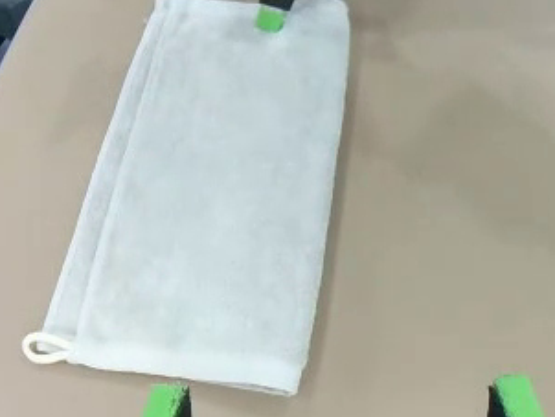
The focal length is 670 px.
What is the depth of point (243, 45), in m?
0.56
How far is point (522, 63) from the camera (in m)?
0.57
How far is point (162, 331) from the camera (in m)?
0.45
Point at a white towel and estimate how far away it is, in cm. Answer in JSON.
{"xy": [197, 252], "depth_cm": 47.2}
